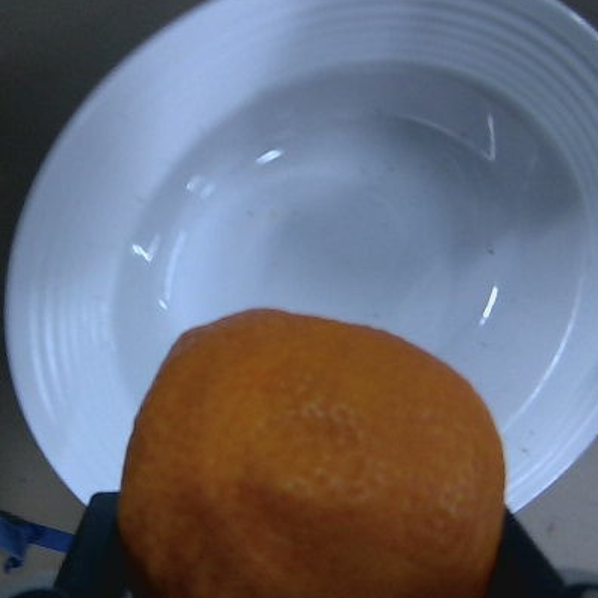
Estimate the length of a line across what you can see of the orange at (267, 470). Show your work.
True size ≈ 7.0 cm
Edges: (124, 470), (503, 470)
Apparent size = 503 − 124 = 379 px
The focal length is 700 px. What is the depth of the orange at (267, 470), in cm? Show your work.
Distance from the camera = focal length × true size ÷ apparent size = 700 × 7.0 ÷ 379 = 12.9 cm
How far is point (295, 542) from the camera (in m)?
0.119
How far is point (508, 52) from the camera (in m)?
0.209
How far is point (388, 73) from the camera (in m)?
0.208
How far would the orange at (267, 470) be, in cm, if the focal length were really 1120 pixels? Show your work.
Distance from the camera = focal length × true size ÷ apparent size = 1120 × 7.0 ÷ 379 = 20.7 cm
